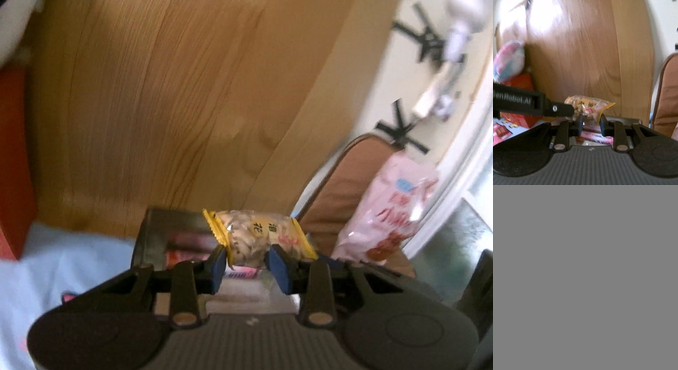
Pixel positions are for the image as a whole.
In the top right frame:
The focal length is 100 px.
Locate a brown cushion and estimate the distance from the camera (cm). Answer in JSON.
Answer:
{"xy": [669, 92], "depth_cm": 21.9}

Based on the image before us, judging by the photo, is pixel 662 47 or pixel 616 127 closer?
pixel 616 127

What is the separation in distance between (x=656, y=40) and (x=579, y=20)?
0.204 m

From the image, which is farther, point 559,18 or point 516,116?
point 516,116

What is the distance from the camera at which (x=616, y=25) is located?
205 millimetres

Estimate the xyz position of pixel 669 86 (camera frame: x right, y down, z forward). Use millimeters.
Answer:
(219, -14, 214)

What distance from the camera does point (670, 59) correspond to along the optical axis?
194 millimetres

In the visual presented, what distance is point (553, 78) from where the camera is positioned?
34.9 centimetres

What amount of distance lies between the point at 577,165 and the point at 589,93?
0.927 ft

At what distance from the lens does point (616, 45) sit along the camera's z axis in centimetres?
22.8

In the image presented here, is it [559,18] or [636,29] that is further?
[559,18]

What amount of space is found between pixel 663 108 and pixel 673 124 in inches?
2.78

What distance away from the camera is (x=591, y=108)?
0.470 ft

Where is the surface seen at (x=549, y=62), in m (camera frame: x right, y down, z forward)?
(-0.118, -0.097, 0.327)

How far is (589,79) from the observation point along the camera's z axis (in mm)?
300

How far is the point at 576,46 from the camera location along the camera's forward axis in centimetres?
26.8

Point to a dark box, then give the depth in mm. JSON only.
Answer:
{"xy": [623, 119], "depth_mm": 224}

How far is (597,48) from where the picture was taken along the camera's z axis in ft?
0.818

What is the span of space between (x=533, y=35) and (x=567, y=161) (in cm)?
39.8
